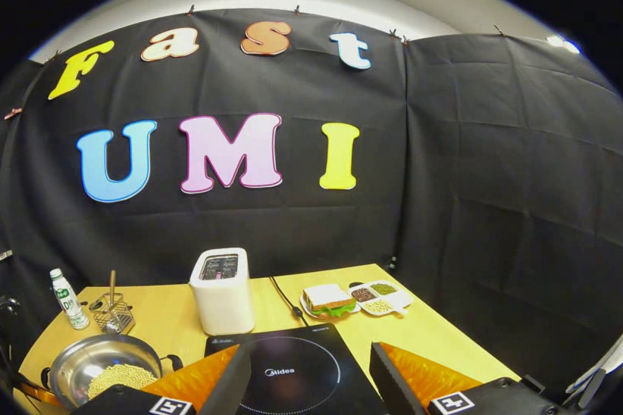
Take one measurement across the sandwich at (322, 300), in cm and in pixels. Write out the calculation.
True size ≈ 12.0 cm
Edge pixels: (305, 302), (354, 299)
Size in the image = √((354 − 305)² + (302 − 299)²) = 49 px
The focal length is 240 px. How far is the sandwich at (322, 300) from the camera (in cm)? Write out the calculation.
Depth = focal length × true size ÷ size in the image = 240 × 12.0 ÷ 49 = 58.8 cm
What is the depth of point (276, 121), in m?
0.778
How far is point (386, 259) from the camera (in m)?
1.110
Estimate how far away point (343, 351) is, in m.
0.393
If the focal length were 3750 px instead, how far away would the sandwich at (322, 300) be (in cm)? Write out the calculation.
Depth = focal length × true size ÷ size in the image = 3750 × 12.0 ÷ 49 = 918.4 cm
